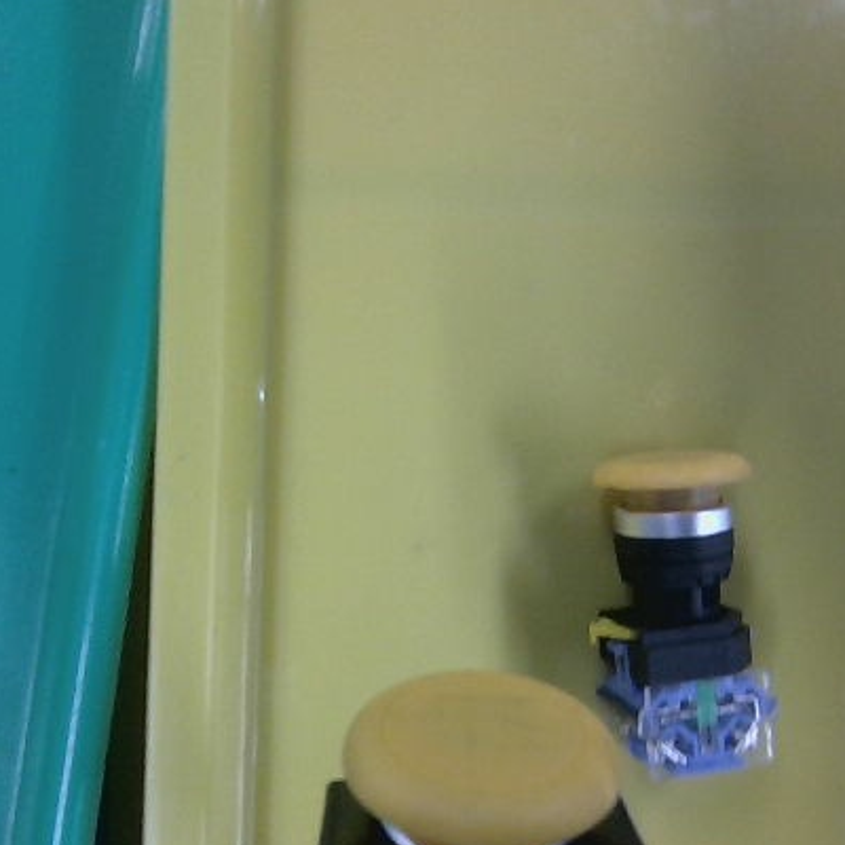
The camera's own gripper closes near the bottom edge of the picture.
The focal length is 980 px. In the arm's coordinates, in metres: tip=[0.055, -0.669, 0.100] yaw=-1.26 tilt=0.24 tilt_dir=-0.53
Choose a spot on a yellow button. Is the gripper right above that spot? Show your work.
Yellow button: at (489, 765)
Where the gripper would land: (469, 839)
Error right in the picture ~ 0.000 m
Error up in the picture ~ 0.016 m
Picture right, in the arm's axes = (cos(yaw), sin(yaw)) = (cos(-1.26), sin(-1.26)) = (0.306, -0.952)
Picture up, in the arm's axes = (-sin(yaw), cos(yaw)) = (0.952, 0.306)
Move = error right * picture right + error up * picture up = 0.000 * (0.306, -0.952) + 0.016 * (0.952, 0.306) = (0.015, 0.005) m
New position = tip + move = (0.055, -0.669) + (0.015, 0.005) = (0.070, -0.664) m
Length of the move = sqrt(0.015**2 + 0.005**2) = 0.016 m
Lined up (within 0.02 m)? 0.016 < 0.02, so yes
